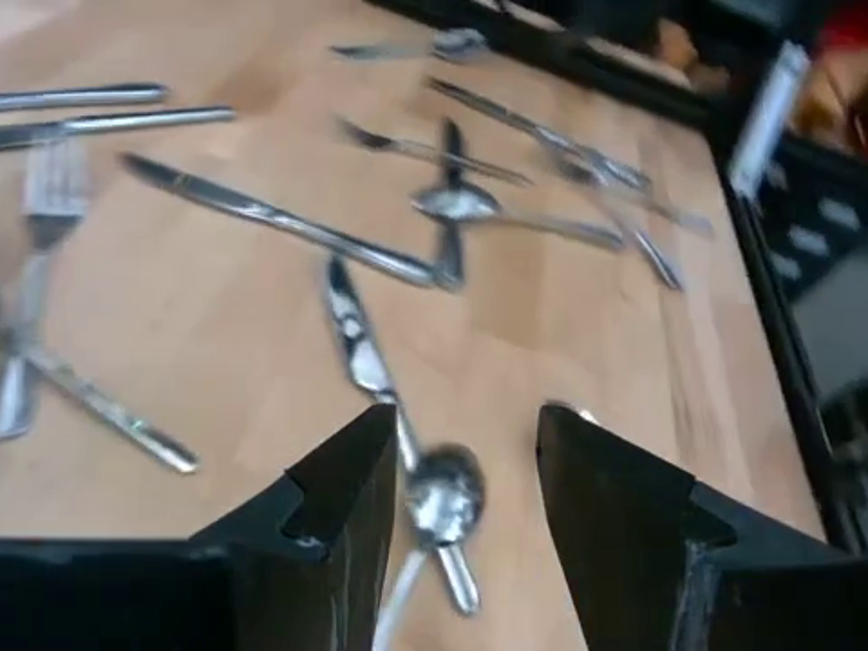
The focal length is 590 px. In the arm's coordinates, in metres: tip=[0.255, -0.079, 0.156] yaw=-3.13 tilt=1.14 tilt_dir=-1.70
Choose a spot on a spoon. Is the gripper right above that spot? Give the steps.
Spoon: at (442, 507)
Going straight down, the gripper lands: below the image
Offset right in the image ≈ 0.057 m
Offset up in the image ≈ 0.069 m
Image right, in the arm's axes = (cos(yaw), sin(yaw)) = (cos(-3.13), sin(-3.13)) = (-1.000, -0.012)
Image up, in the arm's axes = (-sin(yaw), cos(yaw)) = (0.012, -1.000)
Move = offset right × image right + offset up × image up = 0.057 × (-1.000, -0.012) + 0.069 × (0.012, -1.000) = (-0.056, -0.070) m
Goal = tip + move = (0.255, -0.079) + (-0.056, -0.070) = (0.199, -0.149) m
Distance to move = √((-0.056)² + (-0.070)²) = 0.090 m
Lined up (within 0.02 m)? 0.090 ≥ 0.02, so no
